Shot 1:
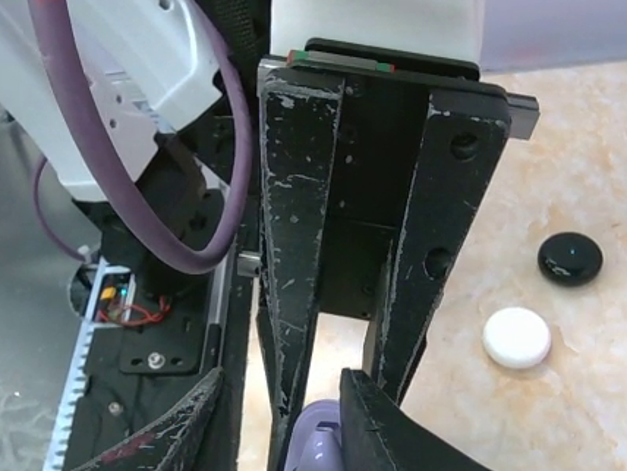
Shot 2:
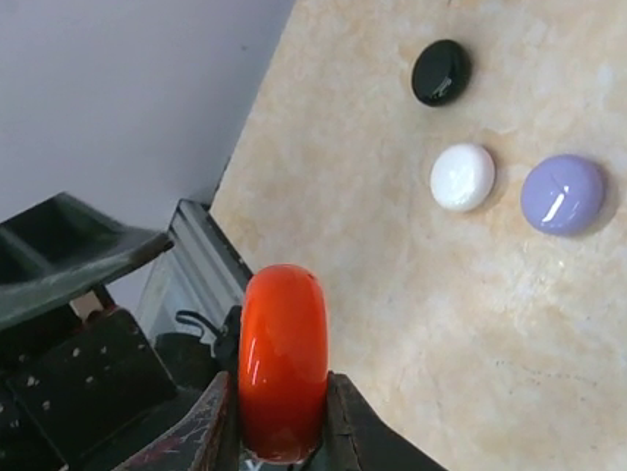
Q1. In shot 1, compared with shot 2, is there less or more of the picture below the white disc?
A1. less

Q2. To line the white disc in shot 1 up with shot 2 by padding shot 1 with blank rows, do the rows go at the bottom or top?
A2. bottom

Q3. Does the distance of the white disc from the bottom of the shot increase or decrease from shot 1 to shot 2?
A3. increase

